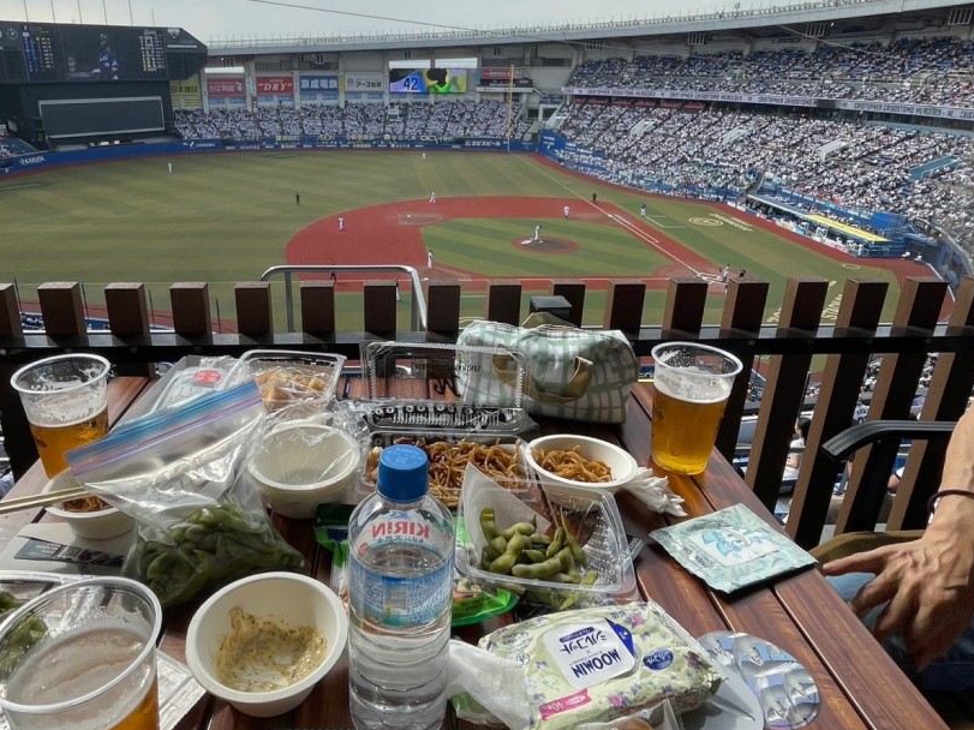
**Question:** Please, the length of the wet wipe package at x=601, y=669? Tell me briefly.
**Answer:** 0.176 meters or so.

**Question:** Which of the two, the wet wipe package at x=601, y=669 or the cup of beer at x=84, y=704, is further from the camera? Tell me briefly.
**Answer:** The wet wipe package is more distant.

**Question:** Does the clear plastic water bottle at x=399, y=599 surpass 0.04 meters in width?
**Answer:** Yes.

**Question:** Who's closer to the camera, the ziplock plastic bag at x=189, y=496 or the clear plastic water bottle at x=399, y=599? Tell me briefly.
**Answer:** The clear plastic water bottle is in front.

